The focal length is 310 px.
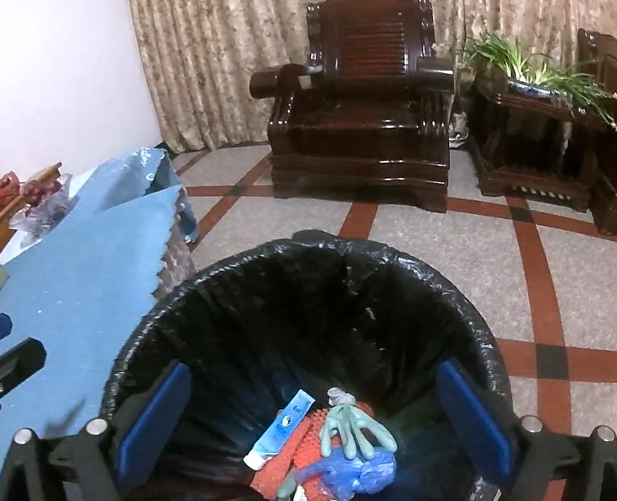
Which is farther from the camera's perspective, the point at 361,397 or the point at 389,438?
the point at 361,397

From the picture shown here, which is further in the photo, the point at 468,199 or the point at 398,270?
the point at 468,199

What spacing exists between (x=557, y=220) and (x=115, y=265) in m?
1.61

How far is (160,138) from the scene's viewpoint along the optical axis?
8.127ft

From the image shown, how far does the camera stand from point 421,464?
0.23 metres

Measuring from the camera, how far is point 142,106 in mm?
2196

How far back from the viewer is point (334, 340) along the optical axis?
14.14 inches

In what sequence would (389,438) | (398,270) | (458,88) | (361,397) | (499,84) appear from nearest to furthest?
(398,270) < (389,438) < (361,397) < (499,84) < (458,88)

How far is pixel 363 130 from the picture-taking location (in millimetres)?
1155

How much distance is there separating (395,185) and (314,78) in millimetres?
851

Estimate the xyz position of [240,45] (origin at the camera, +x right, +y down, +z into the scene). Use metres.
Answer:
(-0.495, -1.504, 1.824)

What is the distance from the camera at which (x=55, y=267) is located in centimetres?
47.7

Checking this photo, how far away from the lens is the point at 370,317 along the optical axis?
0.31 meters

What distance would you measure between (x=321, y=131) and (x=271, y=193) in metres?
0.48

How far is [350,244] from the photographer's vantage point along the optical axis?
1.009ft

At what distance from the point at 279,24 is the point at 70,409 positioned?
224.6 cm

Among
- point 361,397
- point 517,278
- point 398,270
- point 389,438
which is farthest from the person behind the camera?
point 517,278

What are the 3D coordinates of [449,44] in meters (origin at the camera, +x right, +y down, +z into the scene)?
(0.788, -1.194, 1.312)

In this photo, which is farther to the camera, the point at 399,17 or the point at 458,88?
the point at 458,88

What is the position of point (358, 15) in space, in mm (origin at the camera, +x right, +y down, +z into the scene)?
(273, -1349, 1350)

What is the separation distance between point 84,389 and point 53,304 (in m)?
0.24

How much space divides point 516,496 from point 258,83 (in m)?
1.40

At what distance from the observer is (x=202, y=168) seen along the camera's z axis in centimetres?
210.5
